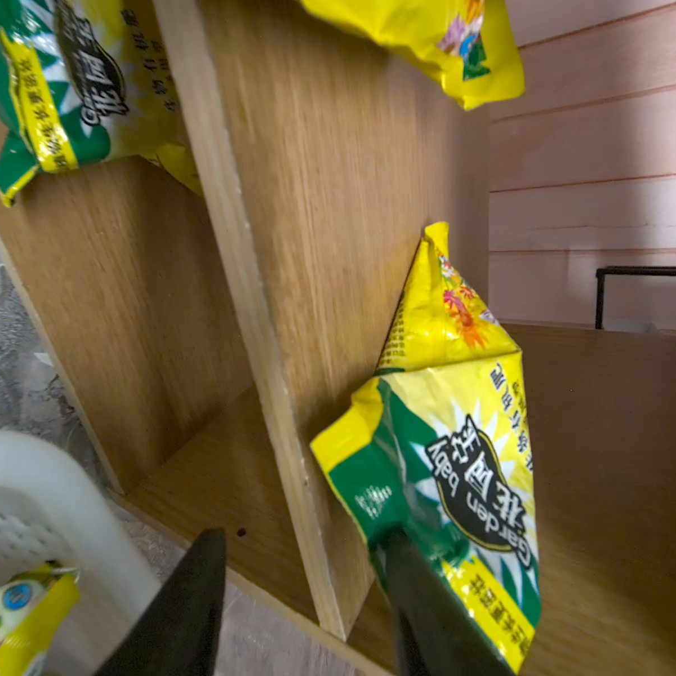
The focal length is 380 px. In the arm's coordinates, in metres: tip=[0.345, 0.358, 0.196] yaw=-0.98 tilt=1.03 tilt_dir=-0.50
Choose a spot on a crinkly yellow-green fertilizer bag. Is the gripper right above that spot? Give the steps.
Crinkly yellow-green fertilizer bag: pixel (448, 468)
Going straight down, the gripper lands at: (21, 421)
Error right in the image ≈ 0.043 m
Error up in the image ≈ 0.011 m, after correcting for the viewing angle (in raw pixels, the point is below the landing spot)
Image right, in the arm's axes = (cos(yaw), sin(yaw)) = (cos(-0.98), sin(-0.98)) = (0.557, -0.830)
Image up, in the arm's axes = (-sin(yaw), cos(yaw)) = (0.830, 0.557)
Move = error right · image right + error up · image up = 0.043 · (0.557, -0.830) + 0.011 · (0.830, 0.557) = (0.033, -0.030) m
Goal = tip + move = (0.345, 0.358) + (0.033, -0.030) = (0.378, 0.328) m
Length of the move = √(0.033² + (-0.030)²) = 0.045 m
Lined up (within 0.02 m)? 0.045 ≥ 0.02, so no
